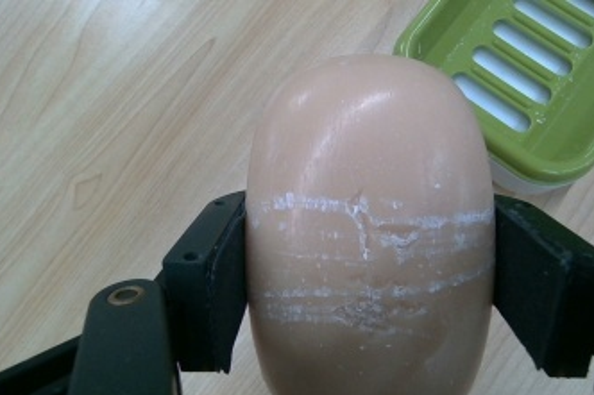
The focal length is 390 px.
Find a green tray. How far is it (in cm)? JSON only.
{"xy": [555, 63], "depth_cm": 18.4}
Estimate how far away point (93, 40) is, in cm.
21.3
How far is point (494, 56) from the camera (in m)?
0.186
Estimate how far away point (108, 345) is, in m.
0.057
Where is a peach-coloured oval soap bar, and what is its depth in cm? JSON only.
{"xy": [371, 197], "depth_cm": 7.5}
